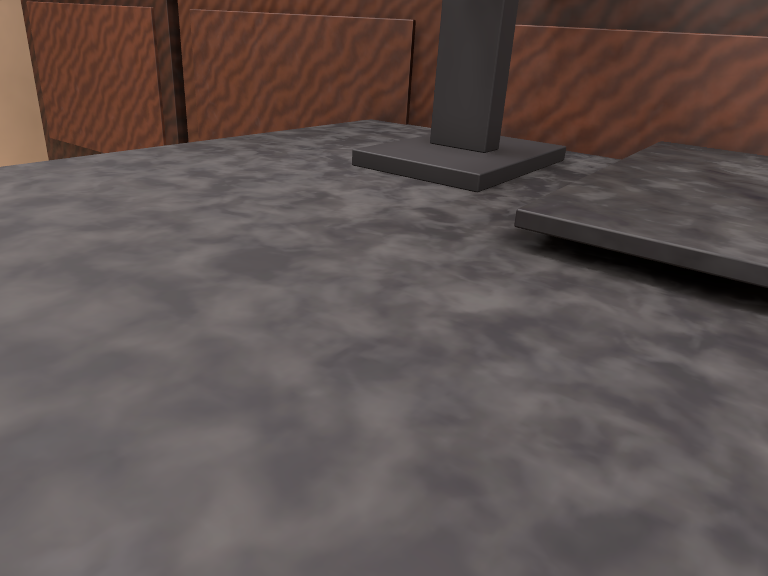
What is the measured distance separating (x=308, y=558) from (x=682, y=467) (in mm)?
148

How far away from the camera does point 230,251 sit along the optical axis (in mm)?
412

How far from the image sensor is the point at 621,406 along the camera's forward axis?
262mm

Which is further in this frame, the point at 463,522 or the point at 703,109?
the point at 703,109

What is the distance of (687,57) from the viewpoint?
753mm

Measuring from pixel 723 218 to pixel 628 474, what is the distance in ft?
1.001

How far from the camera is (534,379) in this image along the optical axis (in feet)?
0.915

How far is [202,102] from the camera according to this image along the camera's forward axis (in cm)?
133.0

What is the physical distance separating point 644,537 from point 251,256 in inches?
11.69

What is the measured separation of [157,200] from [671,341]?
1.391 feet

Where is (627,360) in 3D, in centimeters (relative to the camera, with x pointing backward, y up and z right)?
(-30.1, -3.8, 12.6)

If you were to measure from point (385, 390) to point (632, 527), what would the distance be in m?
0.112

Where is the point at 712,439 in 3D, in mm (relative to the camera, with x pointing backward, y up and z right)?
(-244, -64, 138)

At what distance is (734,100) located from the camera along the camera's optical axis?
737mm

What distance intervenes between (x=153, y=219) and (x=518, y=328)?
30.7 cm

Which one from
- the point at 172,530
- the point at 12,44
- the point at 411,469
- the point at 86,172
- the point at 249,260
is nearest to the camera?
the point at 172,530

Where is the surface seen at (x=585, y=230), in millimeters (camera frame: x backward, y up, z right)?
(-411, 41, 143)

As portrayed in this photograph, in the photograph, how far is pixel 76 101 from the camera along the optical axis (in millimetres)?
1640

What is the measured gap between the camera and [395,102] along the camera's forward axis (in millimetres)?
1030

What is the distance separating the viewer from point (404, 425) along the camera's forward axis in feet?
0.789

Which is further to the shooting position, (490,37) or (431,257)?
(490,37)

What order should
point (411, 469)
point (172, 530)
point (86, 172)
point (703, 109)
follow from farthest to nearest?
1. point (703, 109)
2. point (86, 172)
3. point (411, 469)
4. point (172, 530)

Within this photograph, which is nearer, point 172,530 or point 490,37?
point 172,530
